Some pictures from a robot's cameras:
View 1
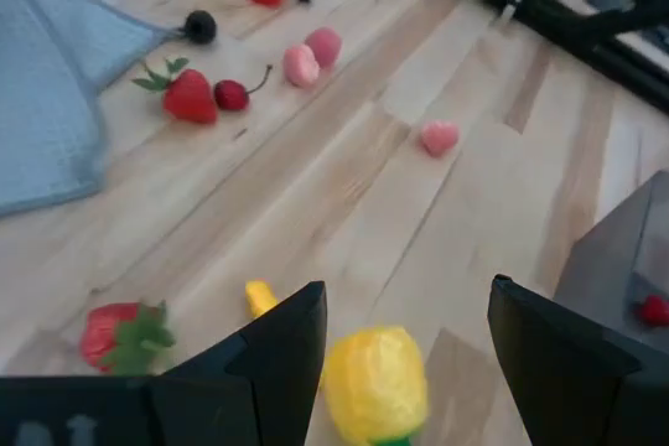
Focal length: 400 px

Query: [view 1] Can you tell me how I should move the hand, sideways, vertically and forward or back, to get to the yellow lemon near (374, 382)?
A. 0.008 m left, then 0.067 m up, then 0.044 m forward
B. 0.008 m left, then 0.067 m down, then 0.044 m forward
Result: B.
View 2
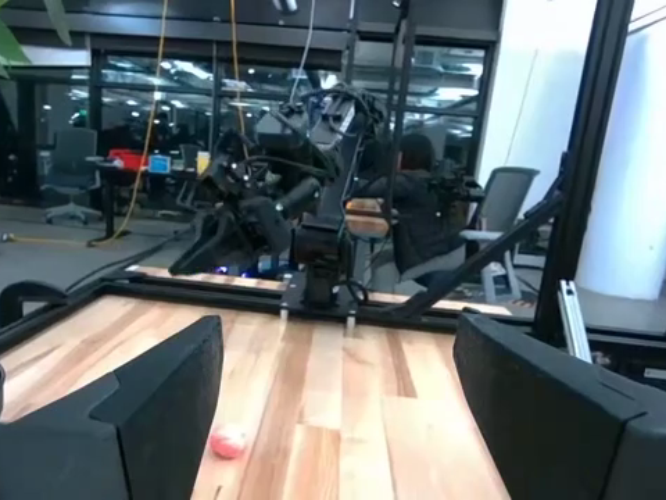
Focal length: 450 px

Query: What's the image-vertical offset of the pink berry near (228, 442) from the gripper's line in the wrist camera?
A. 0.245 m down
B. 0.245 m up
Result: A.
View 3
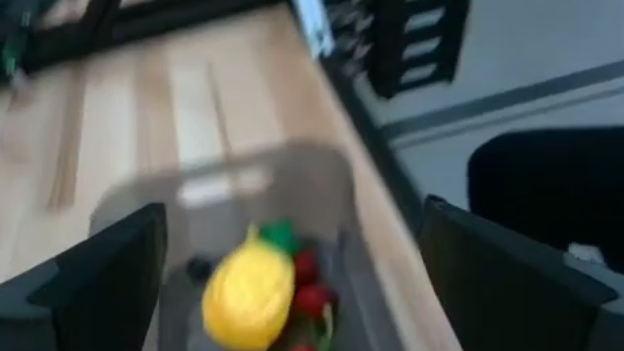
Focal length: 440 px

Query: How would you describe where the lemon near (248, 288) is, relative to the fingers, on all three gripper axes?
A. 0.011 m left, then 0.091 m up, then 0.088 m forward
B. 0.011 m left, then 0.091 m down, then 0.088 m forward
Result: B.
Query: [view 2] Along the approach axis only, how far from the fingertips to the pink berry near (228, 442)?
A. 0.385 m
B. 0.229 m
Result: B.
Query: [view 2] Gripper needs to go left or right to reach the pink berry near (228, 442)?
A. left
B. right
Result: A.
